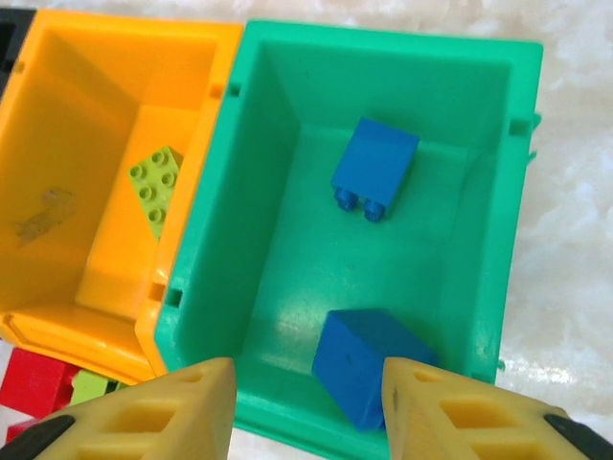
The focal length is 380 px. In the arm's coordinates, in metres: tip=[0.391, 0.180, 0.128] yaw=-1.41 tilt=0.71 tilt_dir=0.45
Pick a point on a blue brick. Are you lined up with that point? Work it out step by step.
Blue brick: at (358, 339)
Spot straight below the gripper: (343, 356)
Offset right in the image ≈ 0.007 m
Offset up in the image ≈ 0.007 m
Image right, in the arm's axes = (cos(yaw), sin(yaw)) = (cos(-1.41), sin(-1.41)) = (0.160, -0.987)
Image up, in the arm's axes = (-sin(yaw), cos(yaw)) = (0.987, 0.160)
Move = offset right * image right + offset up * image up = 0.007 * (0.160, -0.987) + 0.007 * (0.987, 0.160) = (0.008, -0.006) m
Target = tip + move = (0.391, 0.180) + (0.008, -0.006) = (0.399, 0.174) m
Length of the move = sqrt(0.008^2 + (-0.006)^2) = 0.010 m
Lined up (within 0.02 m)? 0.010 < 0.02, so yes
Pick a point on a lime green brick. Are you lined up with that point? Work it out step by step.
Lime green brick: at (154, 176)
Spot straight below the gripper: (343, 356)
Offset right in the image ≈ -0.116 m
Offset up in the image ≈ 0.099 m
Image right, in the arm's axes = (cos(yaw), sin(yaw)) = (cos(-1.41), sin(-1.41)) = (0.160, -0.987)
Image up, in the arm's axes = (-sin(yaw), cos(yaw)) = (0.987, 0.160)
Move = offset right * image right + offset up * image up = -0.116 * (0.160, -0.987) + 0.099 * (0.987, 0.160) = (0.079, 0.130) m
Target = tip + move = (0.391, 0.180) + (0.079, 0.130) = (0.470, 0.310) m
Length of the move = sqrt(0.079^2 + 0.130^2) = 0.152 m
Lined up (within 0.02 m)? 0.152 >= 0.02, so no
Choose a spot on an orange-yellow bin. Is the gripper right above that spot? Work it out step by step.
Orange-yellow bin: at (105, 90)
Spot straight below the gripper: (343, 356)
Offset right in the image ≈ -0.146 m
Offset up in the image ≈ 0.153 m
Image right, in the arm's axes = (cos(yaw), sin(yaw)) = (cos(-1.41), sin(-1.41)) = (0.160, -0.987)
Image up, in the arm's axes = (-sin(yaw), cos(yaw)) = (0.987, 0.160)
Move = offset right * image right + offset up * image up = -0.146 * (0.160, -0.987) + 0.153 * (0.987, 0.160) = (0.128, 0.169) m
Target = tip + move = (0.391, 0.180) + (0.128, 0.169) = (0.519, 0.349) m
Length of the move = sqrt(0.128^2 + 0.169^2) = 0.212 m
Lined up (within 0.02 m)? 0.212 >= 0.02, so no
